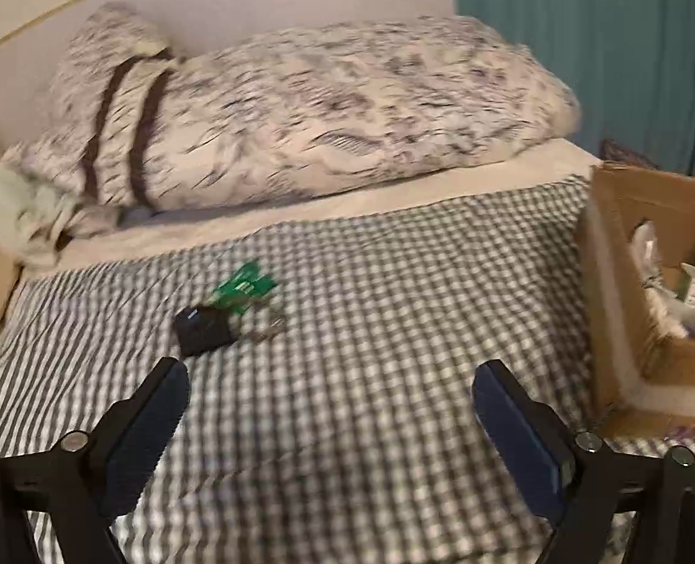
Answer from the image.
Comparing how far the spot at pixel column 624, row 112 and the spot at pixel column 386, row 475 are from the camera, the nearer is the spot at pixel column 386, row 475.
The z-distance from the camera to the spot at pixel column 513, row 29 is 114 cm.
The distance from the camera to the spot at pixel column 351, row 474 is 30 cm.
